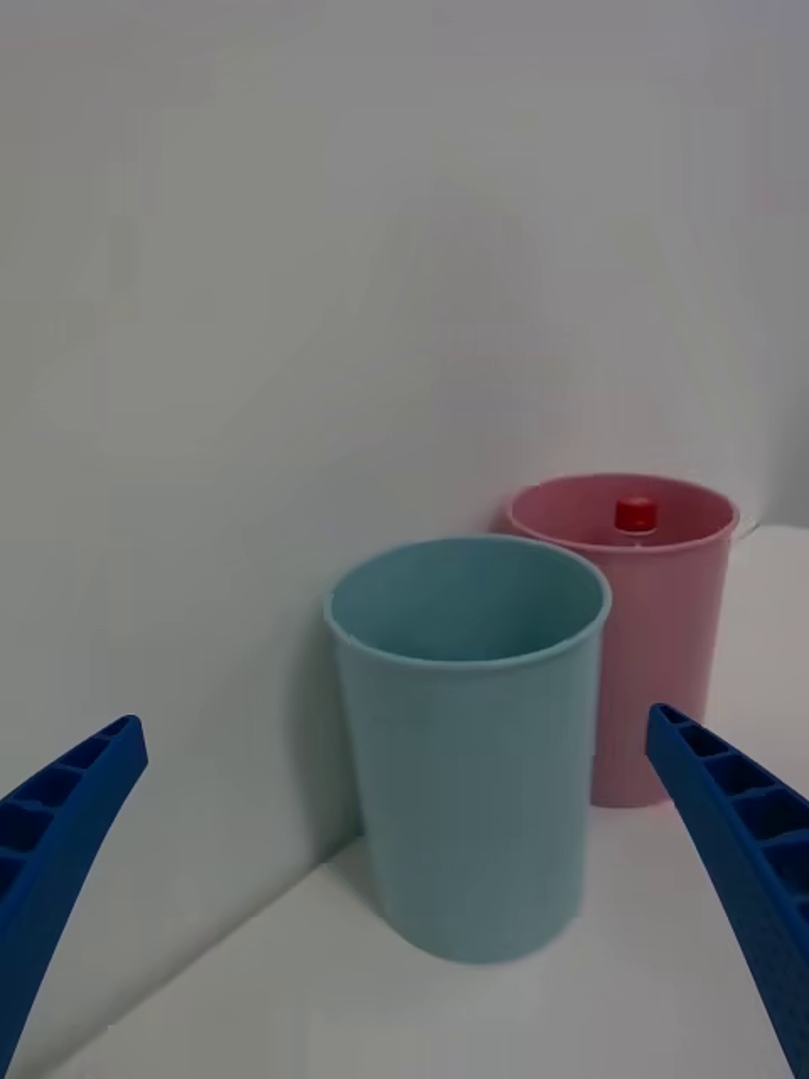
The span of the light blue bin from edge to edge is 14 cm.
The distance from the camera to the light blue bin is 34 cm.
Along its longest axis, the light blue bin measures 27 cm.
